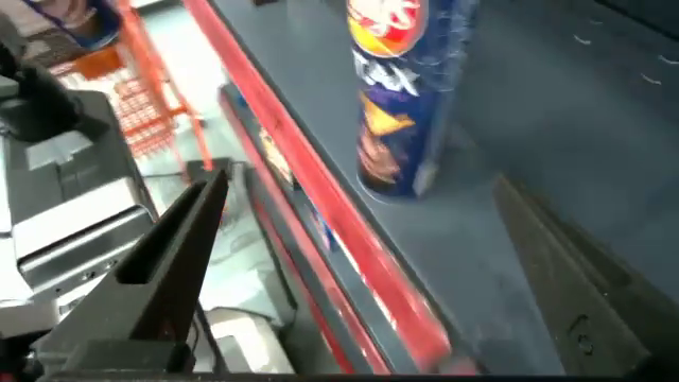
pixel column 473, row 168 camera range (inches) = 13
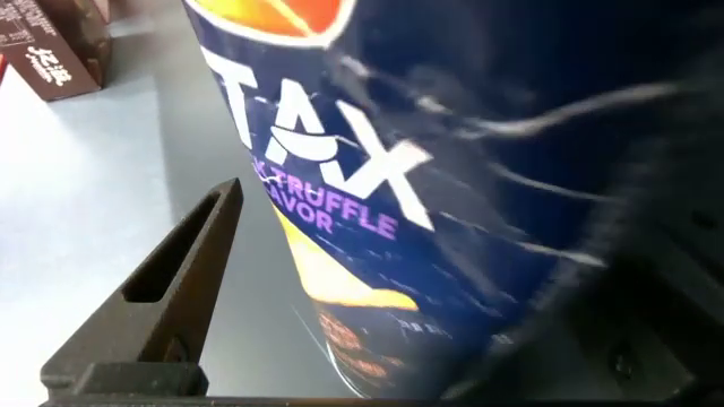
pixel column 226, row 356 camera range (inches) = 7
